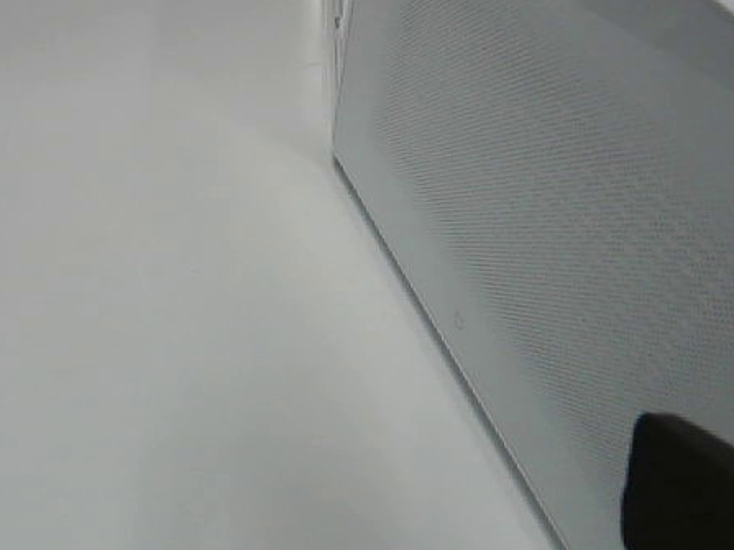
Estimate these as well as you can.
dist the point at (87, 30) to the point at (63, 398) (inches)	12.7
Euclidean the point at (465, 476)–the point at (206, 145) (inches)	10.7
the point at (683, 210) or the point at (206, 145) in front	point at (683, 210)
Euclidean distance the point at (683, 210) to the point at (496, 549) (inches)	7.1
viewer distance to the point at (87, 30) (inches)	23.3
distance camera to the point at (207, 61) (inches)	22.9
